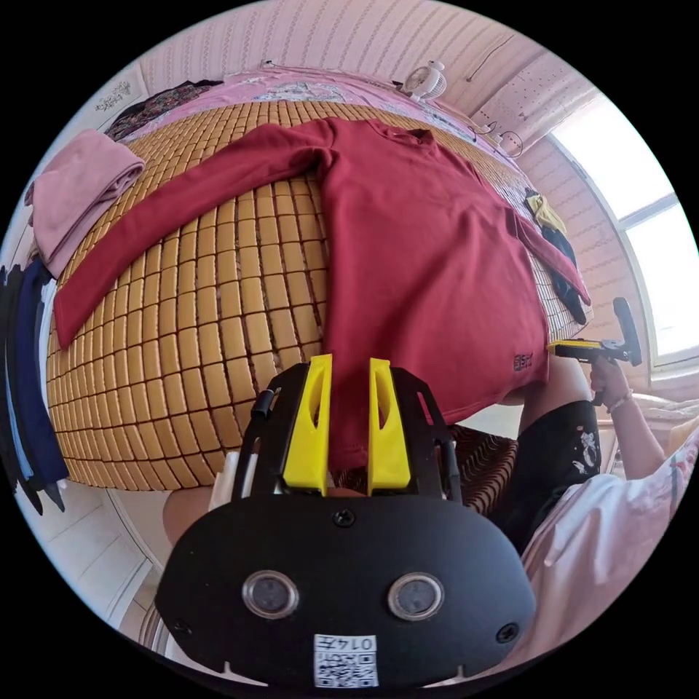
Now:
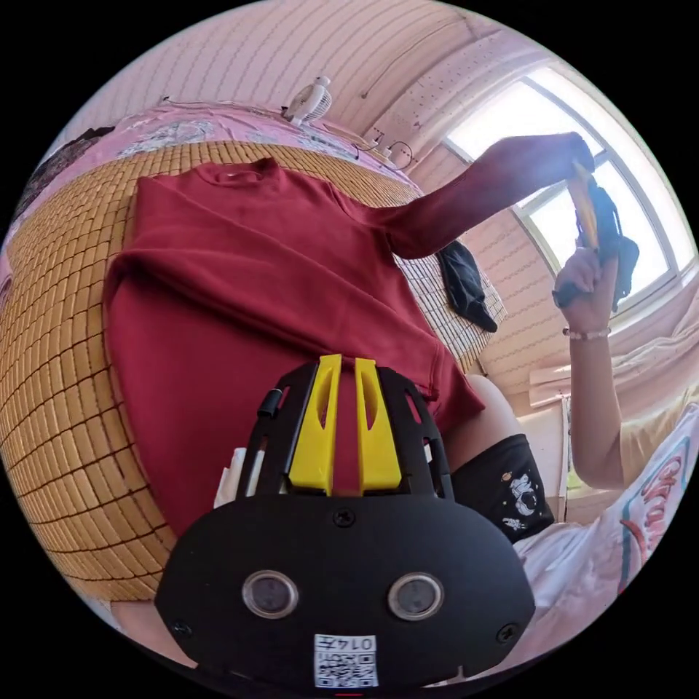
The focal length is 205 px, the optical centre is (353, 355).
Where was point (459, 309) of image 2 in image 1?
[559, 292]
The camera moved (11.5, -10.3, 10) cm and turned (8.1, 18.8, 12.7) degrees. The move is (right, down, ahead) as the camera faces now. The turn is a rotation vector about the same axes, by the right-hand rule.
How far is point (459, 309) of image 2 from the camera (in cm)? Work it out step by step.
Match in image 1: (559, 292)
Lens distortion: too large to triangulate
Estimated depth ≈ 47.9 cm
